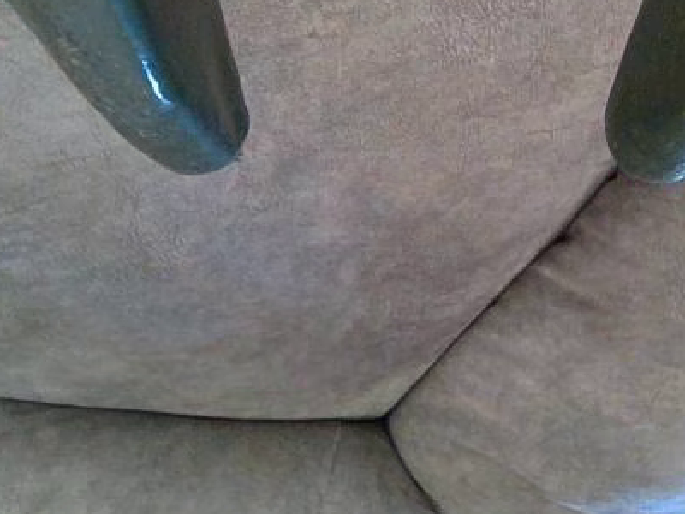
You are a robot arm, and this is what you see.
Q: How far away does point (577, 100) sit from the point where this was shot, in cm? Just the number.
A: 37.7
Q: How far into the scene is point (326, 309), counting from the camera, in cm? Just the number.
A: 49.2
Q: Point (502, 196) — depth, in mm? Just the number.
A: 423
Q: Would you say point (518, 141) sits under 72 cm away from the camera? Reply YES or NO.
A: YES.
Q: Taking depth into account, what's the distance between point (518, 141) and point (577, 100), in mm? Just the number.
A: 42
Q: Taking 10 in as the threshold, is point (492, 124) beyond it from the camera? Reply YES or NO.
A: YES.
